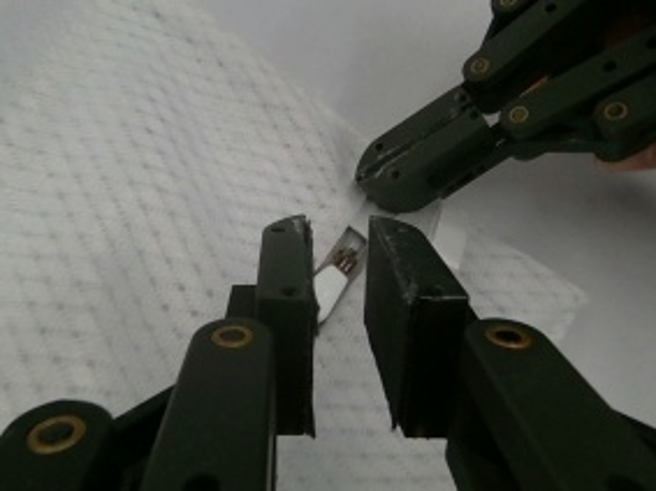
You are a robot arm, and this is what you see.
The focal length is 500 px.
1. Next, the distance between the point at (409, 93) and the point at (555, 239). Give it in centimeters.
8.1 centimeters
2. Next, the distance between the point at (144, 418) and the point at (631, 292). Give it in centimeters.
20.4 centimeters
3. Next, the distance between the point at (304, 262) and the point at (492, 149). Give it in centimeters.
8.5 centimeters
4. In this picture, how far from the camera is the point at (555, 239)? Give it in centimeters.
20.4 centimeters
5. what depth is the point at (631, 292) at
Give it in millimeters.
210 millimeters
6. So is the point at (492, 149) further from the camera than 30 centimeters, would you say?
No
